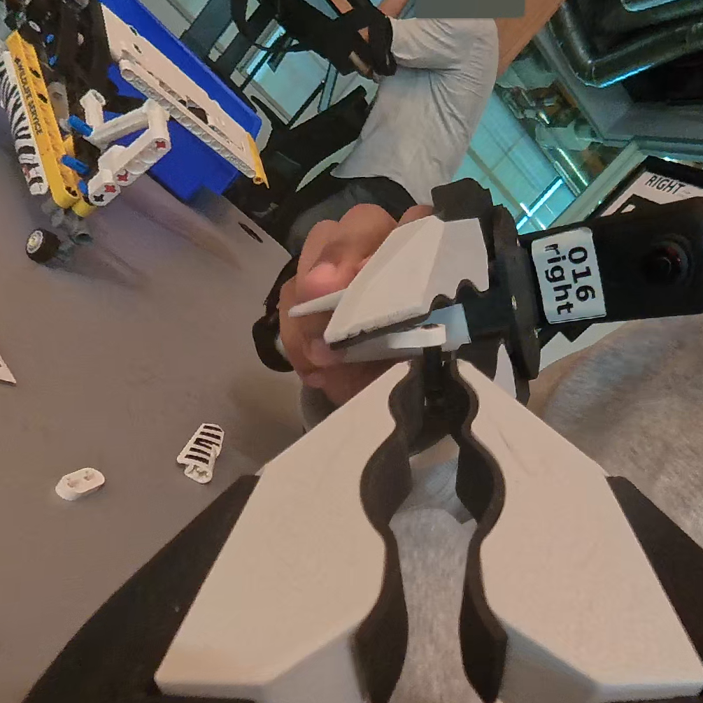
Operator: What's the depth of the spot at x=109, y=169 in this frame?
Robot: 27.6 cm
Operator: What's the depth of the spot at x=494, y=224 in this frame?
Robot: 22.2 cm
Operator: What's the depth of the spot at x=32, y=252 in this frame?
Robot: 29.5 cm
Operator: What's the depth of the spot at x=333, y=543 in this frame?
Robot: 8.1 cm
